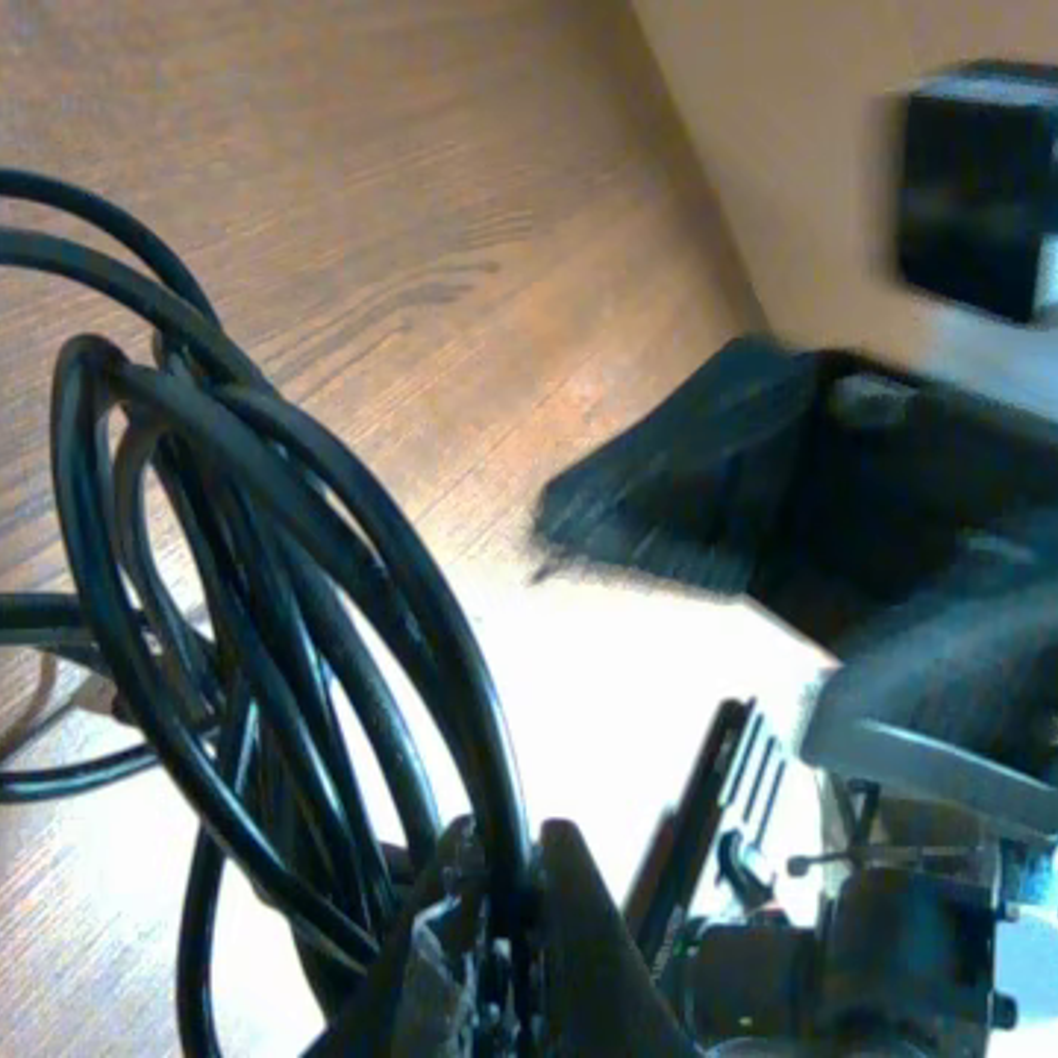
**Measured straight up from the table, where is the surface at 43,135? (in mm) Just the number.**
0

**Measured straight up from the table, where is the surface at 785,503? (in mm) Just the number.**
206

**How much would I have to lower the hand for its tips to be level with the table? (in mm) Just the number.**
226

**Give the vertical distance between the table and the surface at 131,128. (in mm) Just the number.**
0

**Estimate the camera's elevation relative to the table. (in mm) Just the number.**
289

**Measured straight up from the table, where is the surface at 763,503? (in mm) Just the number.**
203

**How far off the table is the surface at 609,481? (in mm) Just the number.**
192

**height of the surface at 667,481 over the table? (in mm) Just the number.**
197

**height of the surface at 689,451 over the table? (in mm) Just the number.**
202

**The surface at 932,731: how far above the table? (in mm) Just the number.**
244

